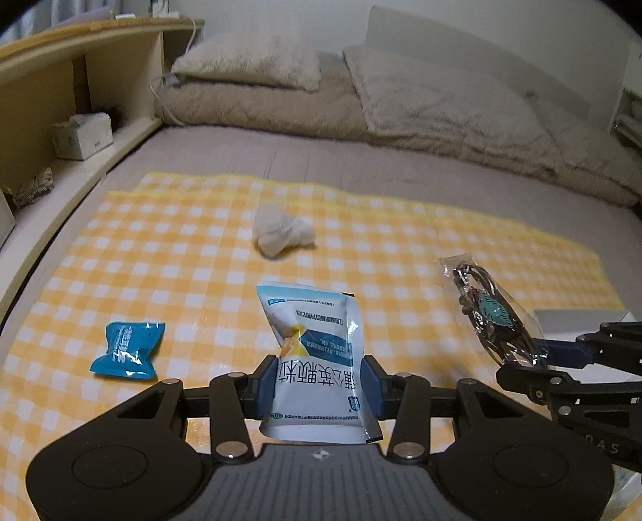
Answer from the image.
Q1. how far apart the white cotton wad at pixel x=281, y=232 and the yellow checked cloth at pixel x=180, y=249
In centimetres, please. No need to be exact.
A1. 12 cm.

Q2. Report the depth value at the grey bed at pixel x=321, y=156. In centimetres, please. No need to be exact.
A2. 57 cm.

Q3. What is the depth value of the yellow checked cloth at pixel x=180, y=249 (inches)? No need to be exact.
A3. 13 in.

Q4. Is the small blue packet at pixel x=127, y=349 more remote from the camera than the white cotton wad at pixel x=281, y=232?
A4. No.

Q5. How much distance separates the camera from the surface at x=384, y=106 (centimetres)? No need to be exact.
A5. 62 cm.

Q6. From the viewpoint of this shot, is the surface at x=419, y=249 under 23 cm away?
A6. No.

